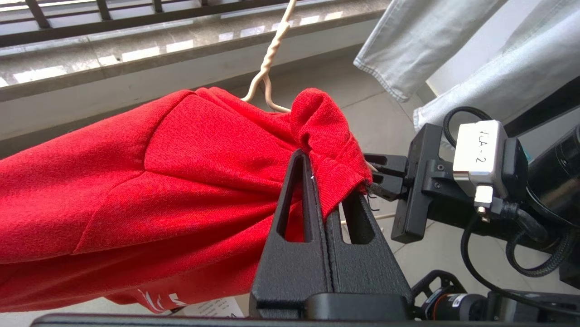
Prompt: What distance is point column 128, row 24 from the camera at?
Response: About 75.0 centimeters.

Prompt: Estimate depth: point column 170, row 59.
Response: The camera is 82.3 centimeters from point column 170, row 59.

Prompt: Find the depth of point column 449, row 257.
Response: Depth: 115.5 centimeters.

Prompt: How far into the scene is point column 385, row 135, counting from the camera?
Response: It's about 131.3 centimeters away.

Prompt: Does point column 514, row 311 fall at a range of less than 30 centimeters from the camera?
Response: no

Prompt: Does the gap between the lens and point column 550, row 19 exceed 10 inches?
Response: yes

